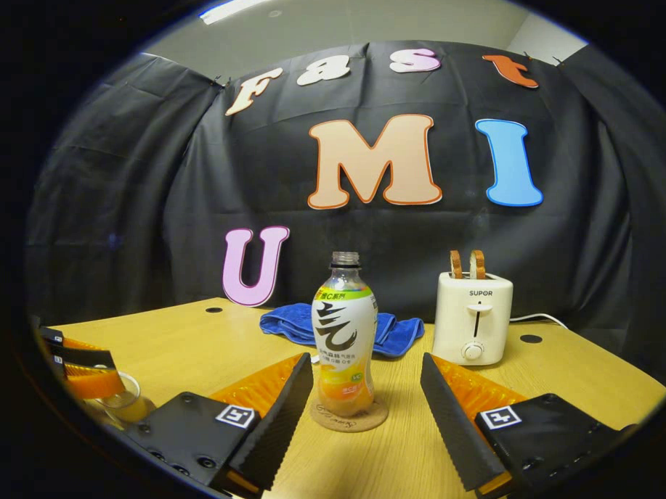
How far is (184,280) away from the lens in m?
0.835

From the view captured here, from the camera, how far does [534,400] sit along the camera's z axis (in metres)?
0.048

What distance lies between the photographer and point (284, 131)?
0.733 meters

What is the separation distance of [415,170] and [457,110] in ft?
0.948

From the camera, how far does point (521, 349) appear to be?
0.311 meters

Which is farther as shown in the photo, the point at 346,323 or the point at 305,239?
the point at 305,239

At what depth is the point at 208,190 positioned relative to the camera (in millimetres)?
907

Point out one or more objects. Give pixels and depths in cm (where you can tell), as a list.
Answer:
- teacup [124, 405]
- round coaster [350, 423]: 19.1 cm
- white toaster [472, 317]: 30.5 cm

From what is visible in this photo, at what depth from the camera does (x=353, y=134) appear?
608 mm

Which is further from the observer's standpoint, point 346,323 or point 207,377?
point 207,377

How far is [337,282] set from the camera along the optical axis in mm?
218

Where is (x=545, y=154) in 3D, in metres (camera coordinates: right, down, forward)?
(0.616, -0.346, 0.418)

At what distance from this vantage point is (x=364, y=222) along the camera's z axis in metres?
0.634

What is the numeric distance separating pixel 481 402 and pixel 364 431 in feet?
0.617

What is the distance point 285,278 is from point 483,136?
80.7 cm

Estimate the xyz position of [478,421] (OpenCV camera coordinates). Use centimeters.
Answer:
(5.3, 7.7, 5.2)

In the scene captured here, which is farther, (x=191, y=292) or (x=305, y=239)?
(x=191, y=292)

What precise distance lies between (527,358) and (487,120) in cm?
72.5
